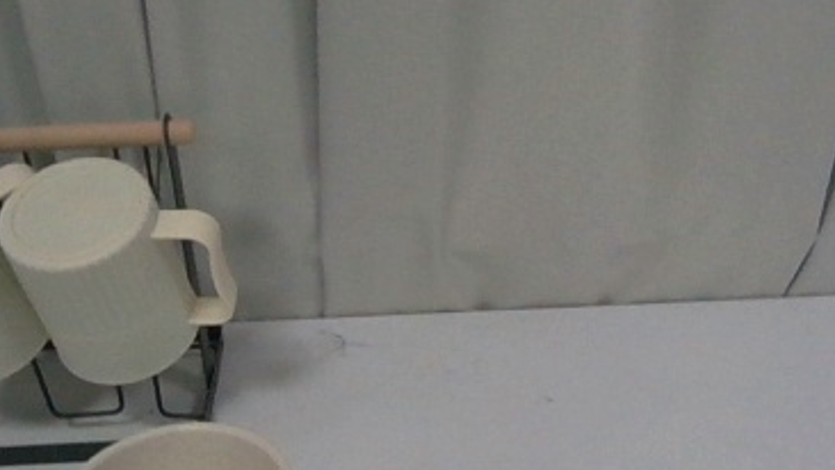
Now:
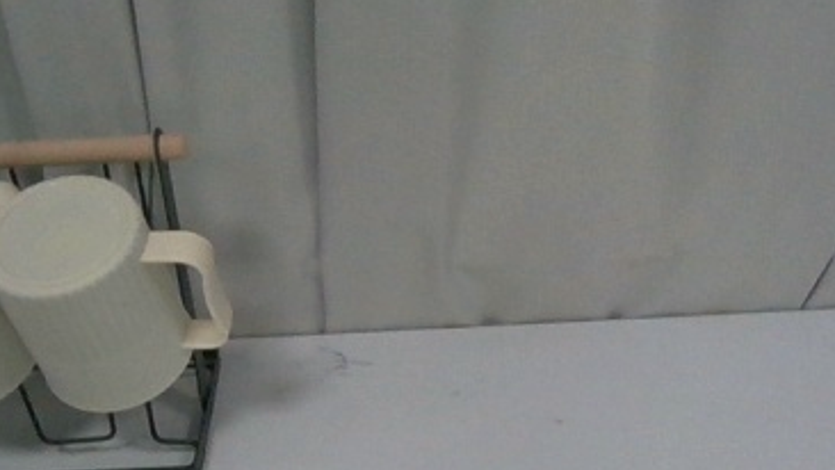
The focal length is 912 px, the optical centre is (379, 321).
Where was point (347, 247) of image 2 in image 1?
[347, 232]
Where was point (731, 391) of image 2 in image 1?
[715, 372]
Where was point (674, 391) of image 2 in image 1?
[660, 372]
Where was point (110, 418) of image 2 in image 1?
[119, 392]
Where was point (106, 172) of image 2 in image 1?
[116, 155]
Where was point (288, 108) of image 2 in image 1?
[291, 97]
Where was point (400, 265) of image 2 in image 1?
[397, 251]
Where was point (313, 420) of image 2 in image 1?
[313, 398]
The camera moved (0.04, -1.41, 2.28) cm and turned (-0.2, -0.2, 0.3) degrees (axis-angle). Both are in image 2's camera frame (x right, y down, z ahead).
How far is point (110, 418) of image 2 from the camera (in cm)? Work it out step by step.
In image 1: (119, 392)
Lens distortion: small
With the camera's turn undone = (119, 392) rotated by (0.2, 0.2, -0.3) degrees = (123, 390)
Parallax in y = 390 - 418 = -28 px
Pixels from centre = 390 - 321 = 69 px
Depth = (focal length · move down - pixels from centre · move ahead) / parallax = (912 · (-1.41) - 69 · 2.28) / (-28) = (-1285.92 - 157.32) / (-28) = -1443.24 / (-28) = 51.5 cm
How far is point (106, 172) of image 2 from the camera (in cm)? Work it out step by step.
In image 1: (116, 155)
Lens distortion: small
With the camera's turn undone = (116, 155) rotated by (0.2, 0.2, -0.3) degrees = (118, 153)
Parallax in y = 153 - 172 = -19 px
Pixels from centre = 153 - 321 = -168 px
Depth = (focal length · move down - pixels from centre · move ahead) / parallax = (912 · (-1.41) - (-168) · 2.28) / (-19) = (-1285.92 - (-383.04)) / (-19) = -902.88 / (-19) = 47.5 cm
